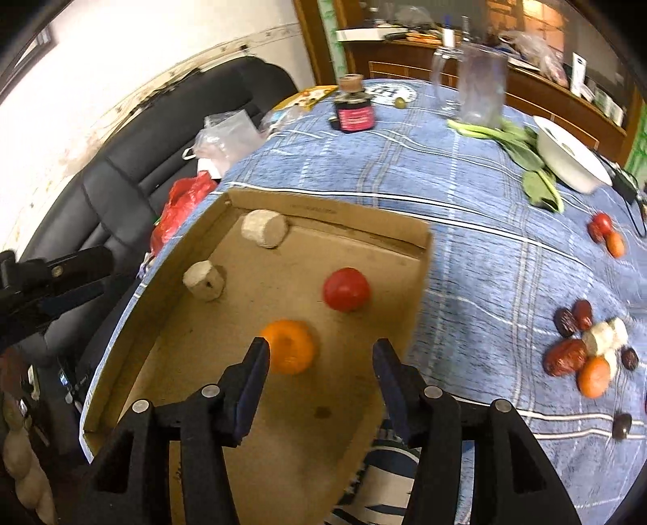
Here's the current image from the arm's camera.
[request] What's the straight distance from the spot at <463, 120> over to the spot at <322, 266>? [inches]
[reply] I get 12.9 inches.
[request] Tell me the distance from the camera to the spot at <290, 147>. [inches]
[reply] Looks like 11.2 inches.
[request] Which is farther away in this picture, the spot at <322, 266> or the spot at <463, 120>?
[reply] It would be the spot at <463, 120>.
